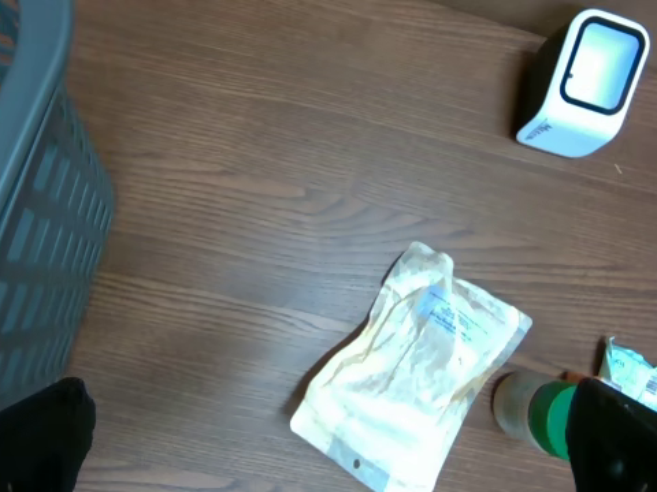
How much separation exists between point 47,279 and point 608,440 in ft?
0.97

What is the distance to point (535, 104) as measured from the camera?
0.47 metres

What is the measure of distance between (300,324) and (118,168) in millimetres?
234

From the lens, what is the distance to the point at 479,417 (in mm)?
456

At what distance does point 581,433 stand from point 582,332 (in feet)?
1.57

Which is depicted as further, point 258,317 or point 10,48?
point 258,317

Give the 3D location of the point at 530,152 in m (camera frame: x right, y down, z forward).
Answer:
(0.228, -0.106, 0.512)

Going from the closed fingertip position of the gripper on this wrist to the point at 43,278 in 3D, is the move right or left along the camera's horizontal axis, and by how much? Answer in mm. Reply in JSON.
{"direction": "left", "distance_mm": 168}

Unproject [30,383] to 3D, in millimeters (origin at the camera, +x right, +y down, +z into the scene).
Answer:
(-202, 93, 290)

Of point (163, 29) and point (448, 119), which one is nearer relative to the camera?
point (163, 29)

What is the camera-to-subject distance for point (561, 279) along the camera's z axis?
0.50 meters

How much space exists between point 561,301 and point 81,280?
47.7 cm

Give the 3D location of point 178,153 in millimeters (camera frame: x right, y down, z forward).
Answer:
(-150, -92, 437)

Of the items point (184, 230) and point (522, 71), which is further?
point (522, 71)

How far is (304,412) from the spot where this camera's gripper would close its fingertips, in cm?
31.7

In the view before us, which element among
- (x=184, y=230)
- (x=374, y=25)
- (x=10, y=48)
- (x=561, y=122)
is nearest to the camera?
(x=10, y=48)

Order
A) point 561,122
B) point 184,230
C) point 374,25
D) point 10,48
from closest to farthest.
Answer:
point 10,48, point 184,230, point 561,122, point 374,25

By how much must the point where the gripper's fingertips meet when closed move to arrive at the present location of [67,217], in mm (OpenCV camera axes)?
(-163, -52, 183)

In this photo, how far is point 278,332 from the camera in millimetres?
430

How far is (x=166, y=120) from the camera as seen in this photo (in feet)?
1.44

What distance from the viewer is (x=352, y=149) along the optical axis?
47.2 cm

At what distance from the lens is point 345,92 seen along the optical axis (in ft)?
1.58

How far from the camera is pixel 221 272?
42.8 cm

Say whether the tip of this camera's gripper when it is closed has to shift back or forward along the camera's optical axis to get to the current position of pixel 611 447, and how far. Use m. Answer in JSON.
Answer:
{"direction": "back", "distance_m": 0.024}

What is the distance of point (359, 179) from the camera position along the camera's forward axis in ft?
1.54

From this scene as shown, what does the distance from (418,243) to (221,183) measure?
211mm

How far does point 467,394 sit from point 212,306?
0.25 m
